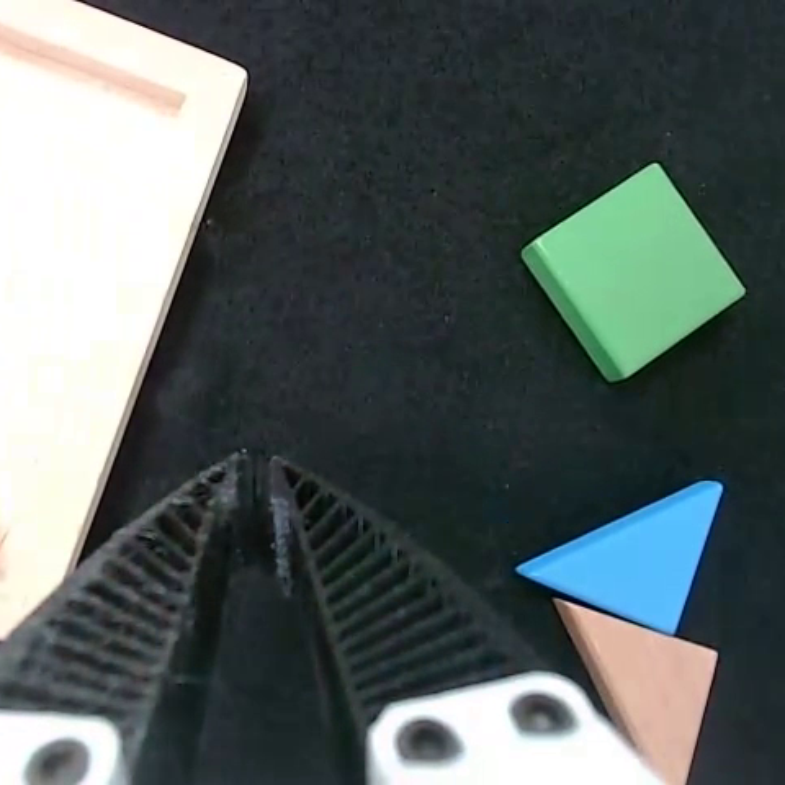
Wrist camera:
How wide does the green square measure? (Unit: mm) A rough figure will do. Looks like 37 millimeters.
